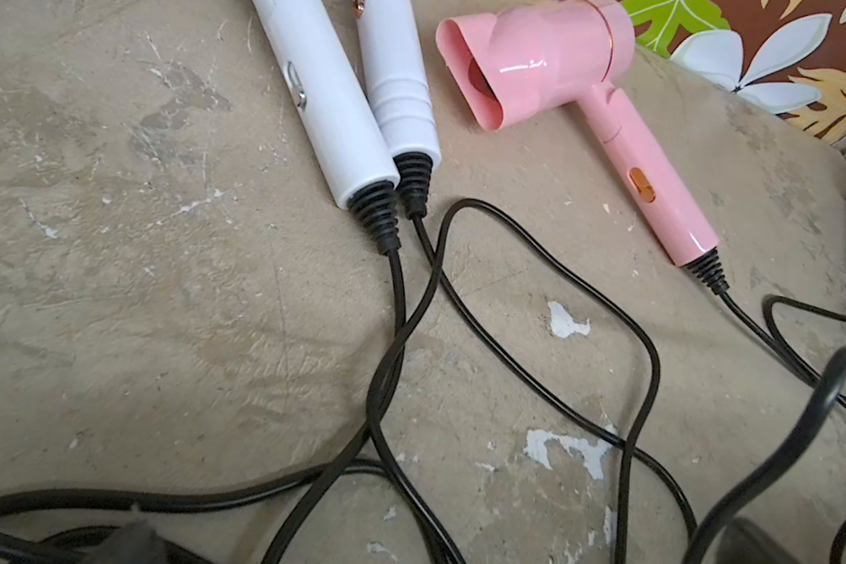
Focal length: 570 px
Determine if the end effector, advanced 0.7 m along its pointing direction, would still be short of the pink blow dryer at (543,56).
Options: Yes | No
No
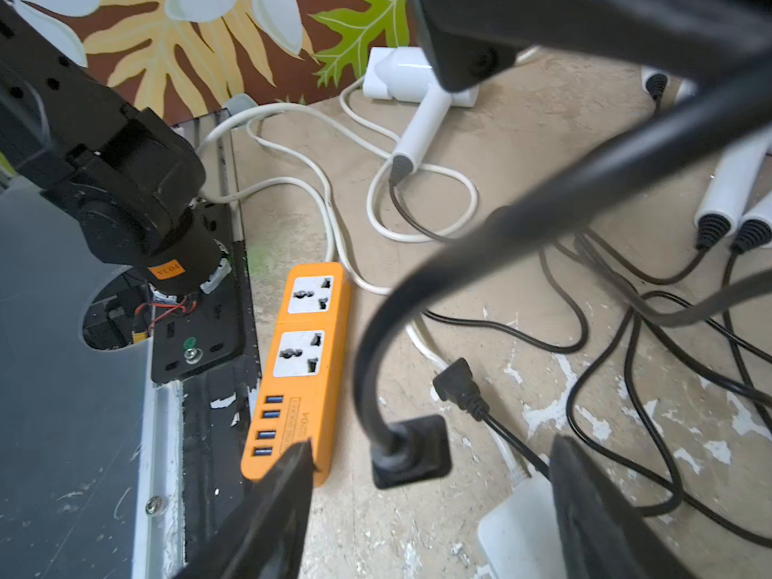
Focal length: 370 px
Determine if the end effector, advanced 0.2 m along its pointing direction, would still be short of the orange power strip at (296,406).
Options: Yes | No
No
